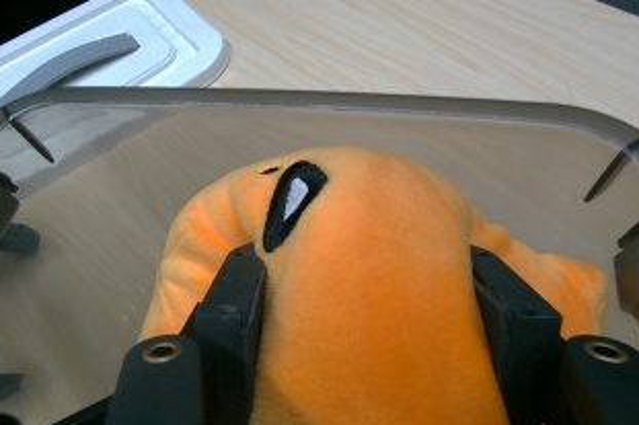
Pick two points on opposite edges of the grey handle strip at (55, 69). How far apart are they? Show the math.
Actual size ≈ 10.8 cm
Edges: (7, 90), (132, 37)
Size in the image = √((132 - 7)² + (90 - 37)²) = 136 px
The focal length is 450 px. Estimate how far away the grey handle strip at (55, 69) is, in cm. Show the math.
Depth = focal length · actual size / size in the image = 450 · 10.8 / 136 = 35.7 cm
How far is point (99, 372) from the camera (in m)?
0.250
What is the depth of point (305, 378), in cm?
7.5
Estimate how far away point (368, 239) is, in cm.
8.9
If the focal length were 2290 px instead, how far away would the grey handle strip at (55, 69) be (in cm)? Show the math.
Depth = focal length · actual size / size in the image = 2290 · 10.8 / 136 = 181.9 cm
